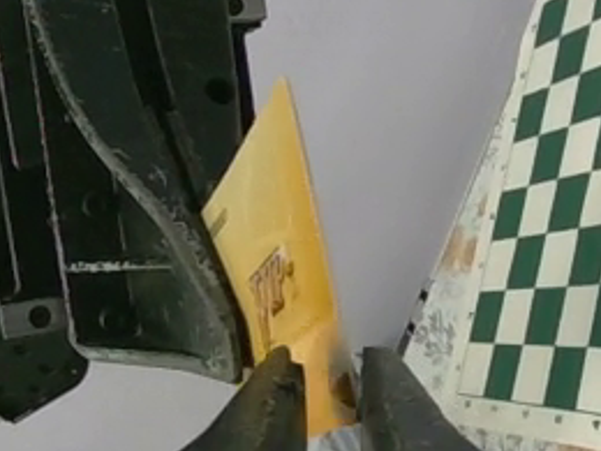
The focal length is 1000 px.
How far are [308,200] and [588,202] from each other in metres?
0.472

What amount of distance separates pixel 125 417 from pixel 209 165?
66.4 centimetres

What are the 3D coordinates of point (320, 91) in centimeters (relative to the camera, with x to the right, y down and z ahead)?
(1.7, -11.0, 82.4)

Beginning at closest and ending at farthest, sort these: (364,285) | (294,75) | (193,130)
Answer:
1. (193,130)
2. (294,75)
3. (364,285)

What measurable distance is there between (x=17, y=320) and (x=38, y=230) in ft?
0.086

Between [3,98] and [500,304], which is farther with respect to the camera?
[500,304]

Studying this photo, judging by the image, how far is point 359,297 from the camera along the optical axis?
880mm

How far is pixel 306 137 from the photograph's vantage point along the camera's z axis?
831 millimetres

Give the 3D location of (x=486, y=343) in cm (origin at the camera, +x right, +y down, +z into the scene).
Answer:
(12.7, 8.0, 67.2)

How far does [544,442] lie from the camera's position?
0.575m

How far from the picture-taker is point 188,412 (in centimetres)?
87.3

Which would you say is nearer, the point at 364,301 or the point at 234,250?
the point at 234,250

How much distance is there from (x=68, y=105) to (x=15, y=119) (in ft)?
0.083

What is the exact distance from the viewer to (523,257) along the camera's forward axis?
25.98 inches

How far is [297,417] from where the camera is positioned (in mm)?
122

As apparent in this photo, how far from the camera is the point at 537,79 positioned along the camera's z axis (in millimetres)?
716

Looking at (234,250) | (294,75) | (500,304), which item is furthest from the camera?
(294,75)

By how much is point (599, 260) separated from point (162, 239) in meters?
0.403

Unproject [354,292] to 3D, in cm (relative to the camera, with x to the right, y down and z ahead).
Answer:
(4.9, 5.9, 87.7)

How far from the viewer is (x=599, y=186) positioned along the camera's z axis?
0.596 metres

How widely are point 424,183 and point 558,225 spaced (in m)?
0.245

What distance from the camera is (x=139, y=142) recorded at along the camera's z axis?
9.28 inches

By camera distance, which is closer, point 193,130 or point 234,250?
point 234,250
